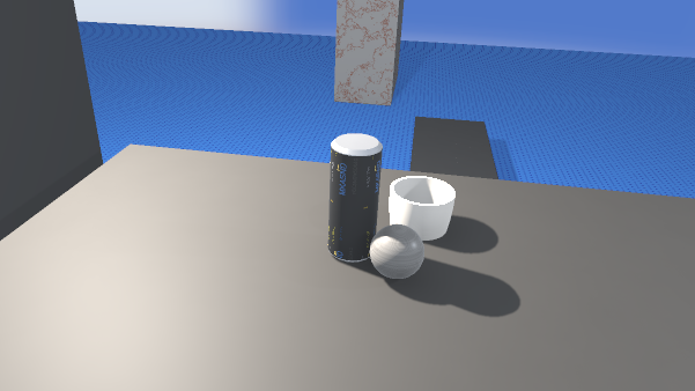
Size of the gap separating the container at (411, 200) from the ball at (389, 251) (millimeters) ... 42 mm
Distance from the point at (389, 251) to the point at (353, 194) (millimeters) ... 67 mm
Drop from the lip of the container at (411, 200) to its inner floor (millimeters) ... 44 mm
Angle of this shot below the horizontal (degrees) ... 28 degrees
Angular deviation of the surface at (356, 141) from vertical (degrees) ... 90 degrees
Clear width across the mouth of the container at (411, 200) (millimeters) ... 69 mm
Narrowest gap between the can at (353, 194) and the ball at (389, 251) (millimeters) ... 7 mm
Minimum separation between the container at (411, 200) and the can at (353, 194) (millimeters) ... 39 mm
